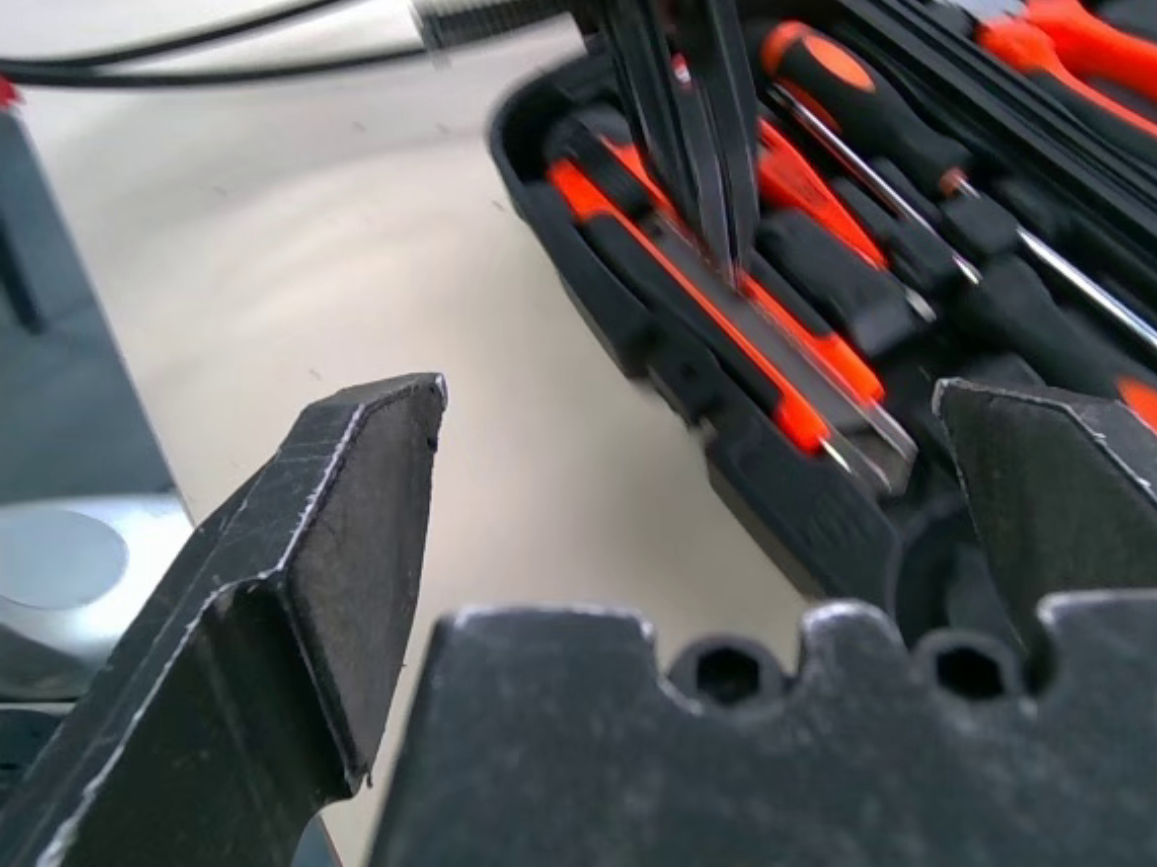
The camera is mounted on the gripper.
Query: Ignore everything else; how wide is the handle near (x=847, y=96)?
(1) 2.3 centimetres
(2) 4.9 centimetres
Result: (1)
